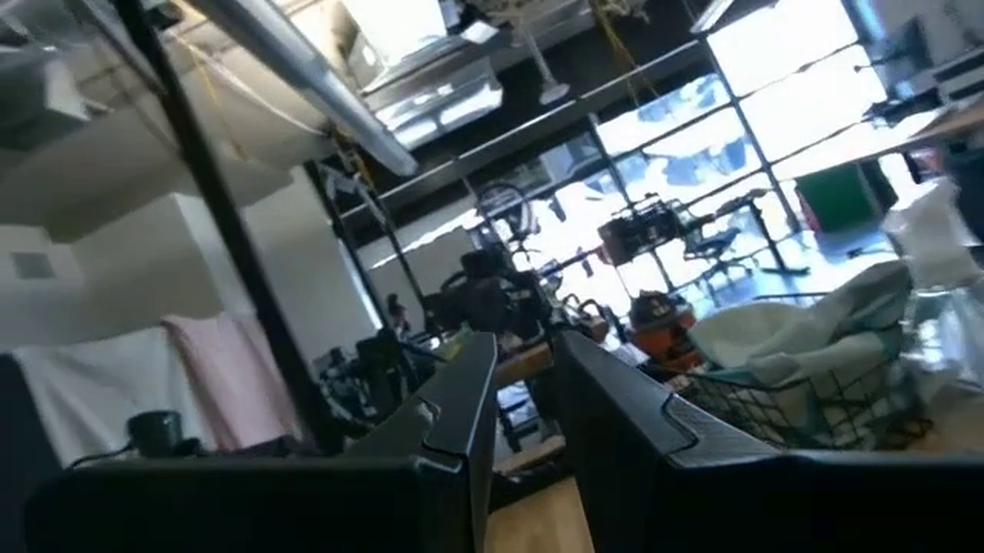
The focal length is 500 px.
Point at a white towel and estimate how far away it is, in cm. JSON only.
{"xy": [100, 381], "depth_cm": 302.7}
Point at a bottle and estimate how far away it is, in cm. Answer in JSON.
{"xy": [924, 225], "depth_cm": 33.2}
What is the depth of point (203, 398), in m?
3.50
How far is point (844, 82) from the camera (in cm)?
425.1
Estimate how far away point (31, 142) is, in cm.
286.7
